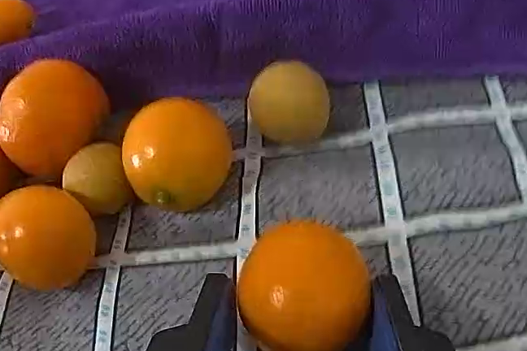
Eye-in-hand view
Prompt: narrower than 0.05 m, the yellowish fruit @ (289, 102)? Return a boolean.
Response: True

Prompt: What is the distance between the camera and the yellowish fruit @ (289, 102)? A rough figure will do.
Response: Roughly 0.15 m.

